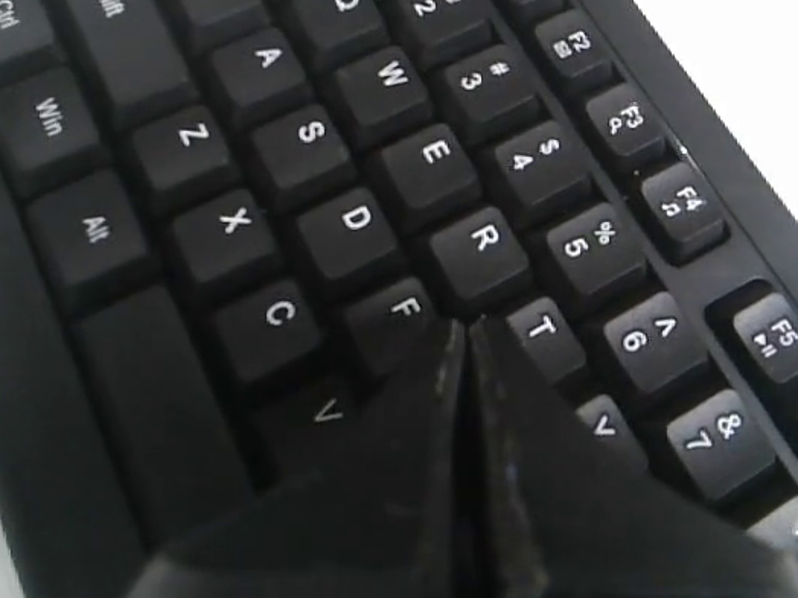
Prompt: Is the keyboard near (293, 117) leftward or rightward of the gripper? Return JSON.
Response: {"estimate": "left"}

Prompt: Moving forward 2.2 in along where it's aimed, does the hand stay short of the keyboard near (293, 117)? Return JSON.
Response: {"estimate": false}

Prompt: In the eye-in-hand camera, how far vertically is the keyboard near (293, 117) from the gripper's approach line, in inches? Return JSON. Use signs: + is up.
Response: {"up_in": 1.5}

